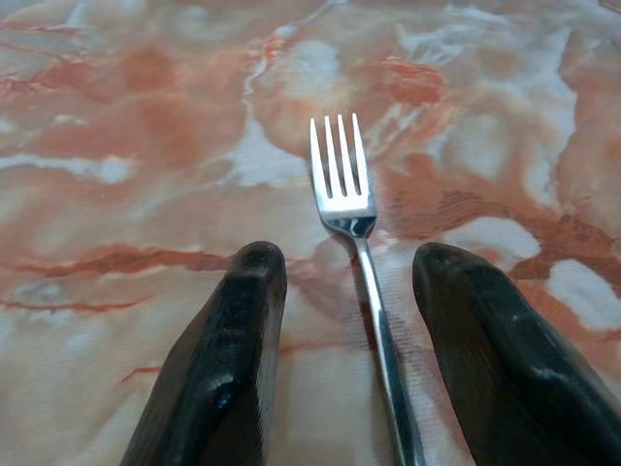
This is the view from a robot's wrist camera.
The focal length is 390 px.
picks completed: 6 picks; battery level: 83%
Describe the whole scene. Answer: A silver fork lies on a surface with a marbled pattern in orange, red, white and cream. Two dark, shiny gripper fingers reach in from the bottom of the view, one on each side of the fork's handle. The fork's tines point away from the gripper.
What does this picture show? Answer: It shows a metal fork on a marbled surface between the two dark fingers of a gripper.
Find how much deeper the surface at (329, 81) is than the surface at (279, 352) in this image. Measure in cm. Leave out the unit. Answer: 7.7
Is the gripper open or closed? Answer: It is open.
Which is farther from the spot the photo was taken from, the surface at (591, 335) or the surface at (52, 36)? Answer: surface at (52, 36)
Where along the depth axis is the surface at (521, 305), counting from the camera (cm)? Leave out the unit. Answer: 6.6
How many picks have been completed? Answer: 6 picks have been completed.
In this image, is the silver fork near (347, 205) over 10 centimeters away from the camera? Answer yes or no. Answer: yes
